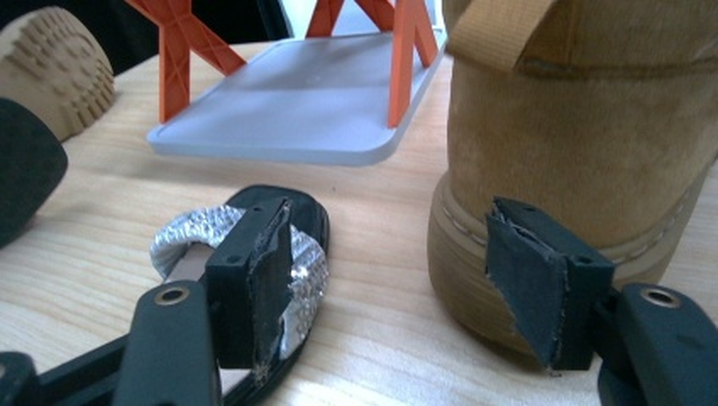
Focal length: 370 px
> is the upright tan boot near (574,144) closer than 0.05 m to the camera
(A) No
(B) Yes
A
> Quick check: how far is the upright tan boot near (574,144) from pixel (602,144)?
0.006 m
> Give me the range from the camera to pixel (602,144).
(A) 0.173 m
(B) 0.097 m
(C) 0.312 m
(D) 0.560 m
B
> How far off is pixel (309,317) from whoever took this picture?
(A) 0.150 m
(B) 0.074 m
A
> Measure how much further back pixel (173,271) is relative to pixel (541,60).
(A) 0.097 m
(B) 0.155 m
A
